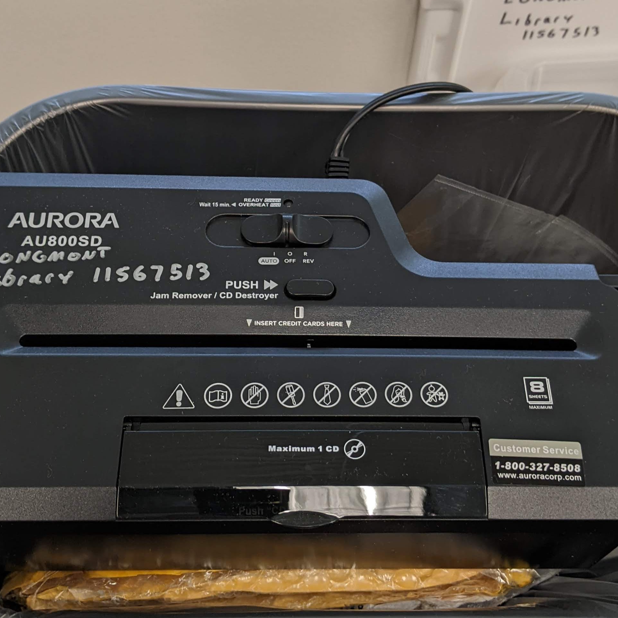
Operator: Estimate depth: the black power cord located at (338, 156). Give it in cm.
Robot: That's 44.7 centimetres.
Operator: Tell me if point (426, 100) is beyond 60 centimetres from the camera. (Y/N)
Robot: N.
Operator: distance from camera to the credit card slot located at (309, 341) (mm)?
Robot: I'd estimate 362 millimetres.
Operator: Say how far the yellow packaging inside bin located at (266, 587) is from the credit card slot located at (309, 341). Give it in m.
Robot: Around 0.101 metres, point to point.
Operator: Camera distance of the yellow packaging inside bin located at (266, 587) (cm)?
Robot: It's 37.1 centimetres away.
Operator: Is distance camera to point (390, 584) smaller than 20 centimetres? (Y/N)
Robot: N.
